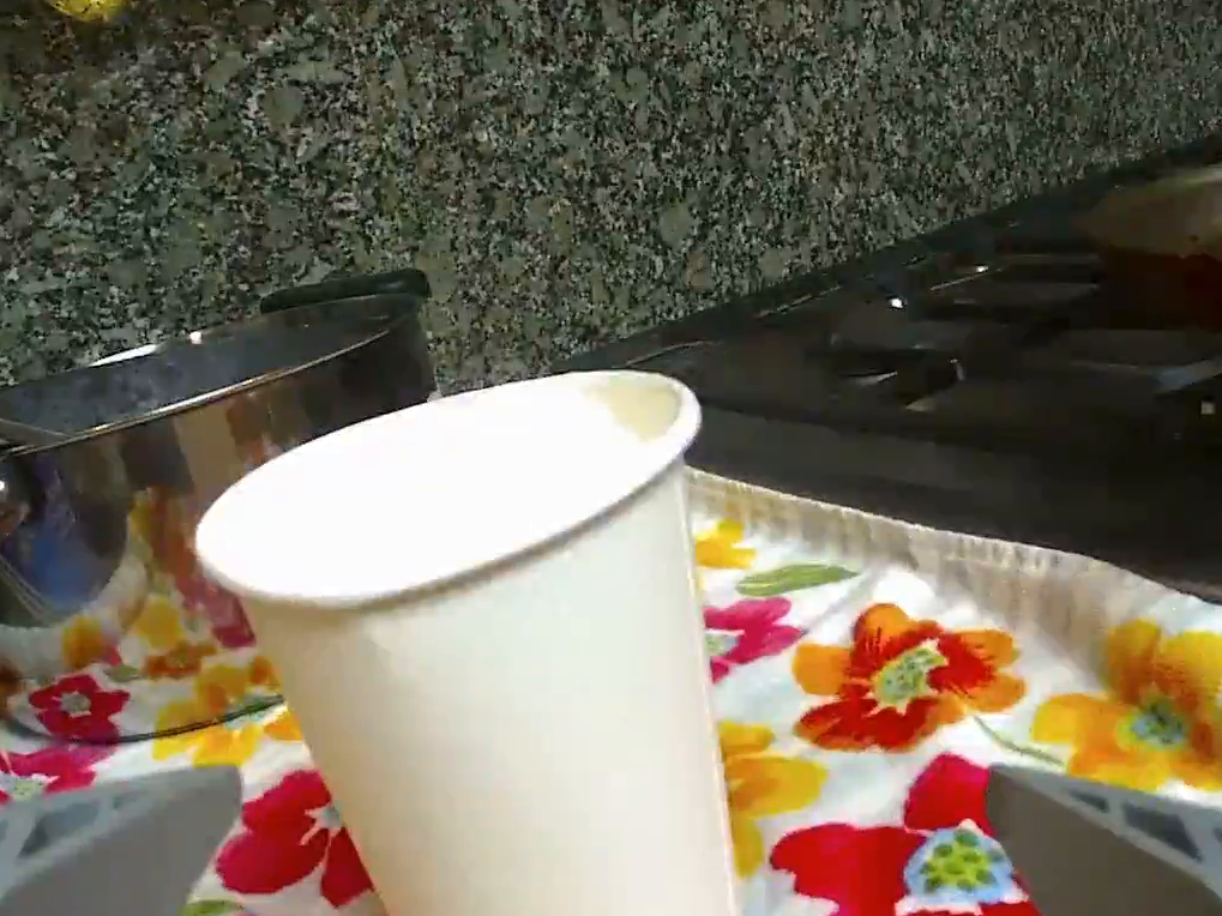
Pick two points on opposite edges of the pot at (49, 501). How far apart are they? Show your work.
Real span: about 11.4 cm
Edge pixels: (12, 385), (65, 734)
Span in pixels = sqrt((65 - 12)^2 + (734 - 385)^2) = 353 px
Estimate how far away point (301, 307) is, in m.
0.486
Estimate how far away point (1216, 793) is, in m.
0.226
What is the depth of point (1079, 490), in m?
0.358
